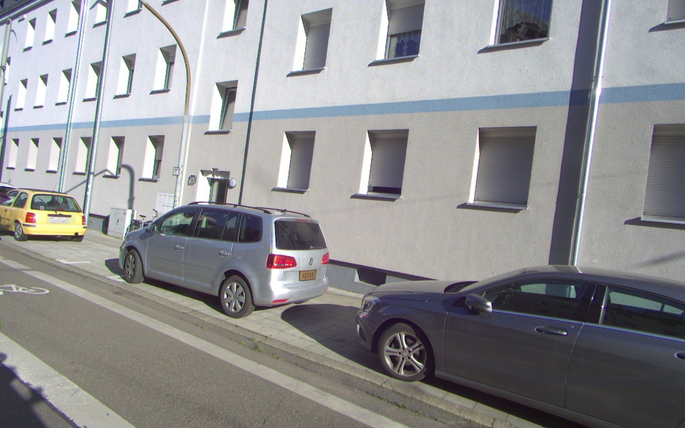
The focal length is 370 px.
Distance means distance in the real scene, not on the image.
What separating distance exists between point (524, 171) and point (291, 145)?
593 cm

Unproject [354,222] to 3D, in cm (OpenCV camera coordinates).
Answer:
(28, 20, 861)

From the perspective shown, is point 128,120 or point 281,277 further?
point 128,120

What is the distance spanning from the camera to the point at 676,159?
6.00 meters

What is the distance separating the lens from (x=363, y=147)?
8703mm

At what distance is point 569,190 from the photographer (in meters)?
6.43

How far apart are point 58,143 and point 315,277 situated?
58.7 ft

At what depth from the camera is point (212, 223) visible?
614 cm

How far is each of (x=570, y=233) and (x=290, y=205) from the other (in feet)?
20.5

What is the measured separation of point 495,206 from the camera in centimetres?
701

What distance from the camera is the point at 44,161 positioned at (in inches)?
702

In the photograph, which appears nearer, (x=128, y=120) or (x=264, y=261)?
(x=264, y=261)

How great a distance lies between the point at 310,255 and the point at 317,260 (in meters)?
0.19

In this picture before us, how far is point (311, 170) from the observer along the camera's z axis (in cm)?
951

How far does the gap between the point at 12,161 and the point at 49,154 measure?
494 centimetres

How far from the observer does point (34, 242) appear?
1059 cm

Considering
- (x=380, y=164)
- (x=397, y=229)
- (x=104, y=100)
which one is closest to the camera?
(x=397, y=229)

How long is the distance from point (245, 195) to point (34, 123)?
15.6 metres

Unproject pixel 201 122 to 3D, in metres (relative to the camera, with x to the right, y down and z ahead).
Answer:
(-4.50, -2.81, 12.04)

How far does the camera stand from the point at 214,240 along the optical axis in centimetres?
596

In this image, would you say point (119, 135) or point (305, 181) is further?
point (119, 135)

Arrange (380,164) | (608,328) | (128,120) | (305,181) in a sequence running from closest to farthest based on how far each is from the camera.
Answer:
(608,328)
(380,164)
(305,181)
(128,120)

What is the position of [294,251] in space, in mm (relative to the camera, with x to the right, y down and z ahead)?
(-725, 554, 5598)
